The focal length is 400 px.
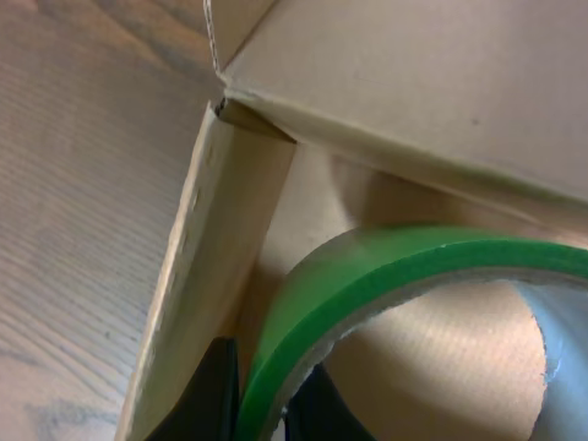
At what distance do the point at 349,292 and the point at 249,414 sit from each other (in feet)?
0.084

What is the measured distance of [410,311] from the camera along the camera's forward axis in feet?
0.607

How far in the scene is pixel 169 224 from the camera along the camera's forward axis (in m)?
0.197

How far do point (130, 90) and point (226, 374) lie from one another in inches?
6.55

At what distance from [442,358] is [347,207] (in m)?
0.082

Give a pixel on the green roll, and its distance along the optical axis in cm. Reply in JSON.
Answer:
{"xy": [434, 265], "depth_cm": 6.6}

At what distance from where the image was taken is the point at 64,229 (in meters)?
0.206

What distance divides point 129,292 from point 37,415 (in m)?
0.104

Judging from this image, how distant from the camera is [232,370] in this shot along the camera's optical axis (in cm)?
7.1

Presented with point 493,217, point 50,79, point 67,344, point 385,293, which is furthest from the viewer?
point 67,344

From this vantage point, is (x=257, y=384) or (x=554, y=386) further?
(x=554, y=386)

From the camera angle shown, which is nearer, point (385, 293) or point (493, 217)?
point (385, 293)

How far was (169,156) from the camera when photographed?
0.192 meters

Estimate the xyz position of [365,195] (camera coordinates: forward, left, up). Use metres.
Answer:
(0.181, -0.032, 0.011)

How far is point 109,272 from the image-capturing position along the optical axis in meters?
0.206

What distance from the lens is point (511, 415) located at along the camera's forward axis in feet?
0.606

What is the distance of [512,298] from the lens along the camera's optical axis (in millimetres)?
177

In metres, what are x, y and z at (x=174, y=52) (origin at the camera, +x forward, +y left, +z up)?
(0.185, 0.057, 0.080)
